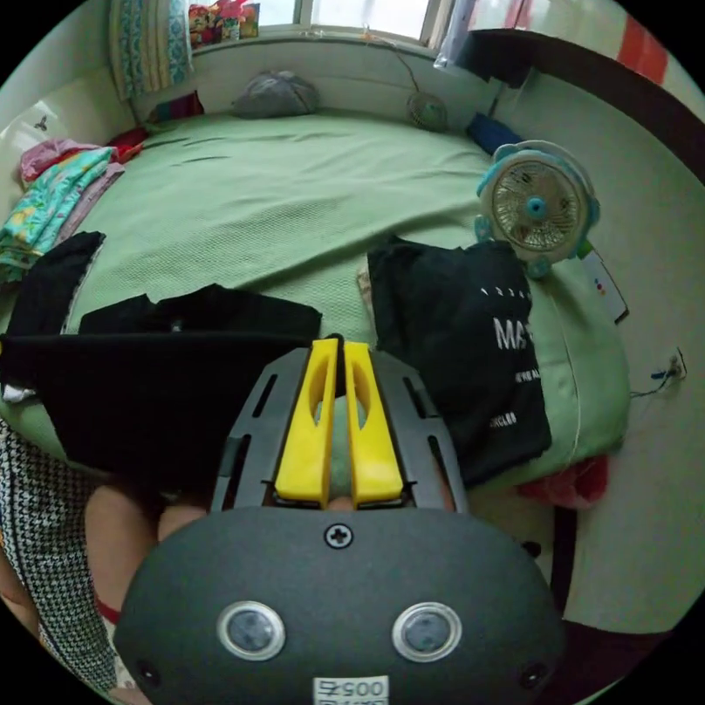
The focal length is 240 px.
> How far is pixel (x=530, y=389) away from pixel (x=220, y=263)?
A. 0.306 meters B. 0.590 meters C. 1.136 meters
B.
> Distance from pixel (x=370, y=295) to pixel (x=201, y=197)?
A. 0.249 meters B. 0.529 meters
B.
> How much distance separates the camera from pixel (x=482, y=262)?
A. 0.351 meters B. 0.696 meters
A.
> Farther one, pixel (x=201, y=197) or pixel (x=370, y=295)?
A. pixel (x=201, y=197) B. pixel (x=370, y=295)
A.
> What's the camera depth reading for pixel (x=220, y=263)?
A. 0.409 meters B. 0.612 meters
A.
